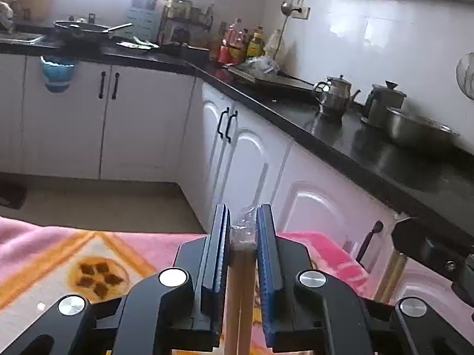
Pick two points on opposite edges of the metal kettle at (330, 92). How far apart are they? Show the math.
Physical span ≈ 13.3 cm
Endpoints: (318, 82), (347, 107)
Apparent span = √((347 − 318)² + (107 − 82)²) = 38 px
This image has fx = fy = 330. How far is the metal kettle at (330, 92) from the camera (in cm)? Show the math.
Distance = focal length × physical span / apparent span = 330 × 13.3 / 38 = 115.5 cm
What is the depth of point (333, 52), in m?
1.536
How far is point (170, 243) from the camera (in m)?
0.528
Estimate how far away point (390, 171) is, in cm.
63.8
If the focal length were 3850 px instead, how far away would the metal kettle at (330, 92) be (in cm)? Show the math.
Distance = focal length × physical span / apparent span = 3850 × 13.3 / 38 = 1347.5 cm
